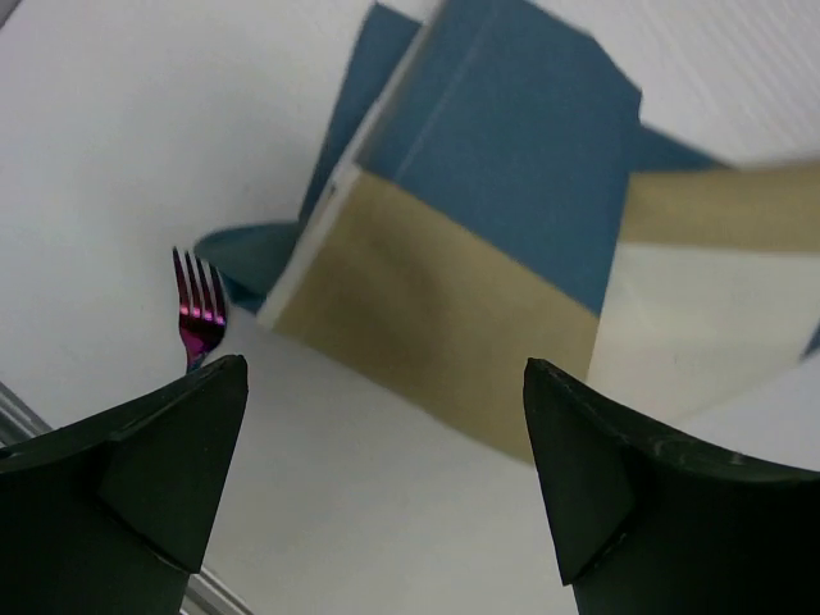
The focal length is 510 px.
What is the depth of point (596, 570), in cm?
9.3
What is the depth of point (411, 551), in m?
0.31
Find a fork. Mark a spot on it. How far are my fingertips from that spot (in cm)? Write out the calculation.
Where the fingertips would meet: pixel (382, 369), depth ~ 14.9 cm
Fork: pixel (203, 313), depth ~ 27.5 cm
Forward = object depth - fingertip depth = 27.5 - 14.9 = 12.6 cm
Right of the fingertips ~ -10.3 cm
Down from the fingertips ~ -1.6 cm
Distance = sqrt(forward**2 + right**2 + down**2) = sqrt(12.6**2 + (-10.3)**2 + (-1.6)**2) = 16.4 cm
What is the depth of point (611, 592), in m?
0.09
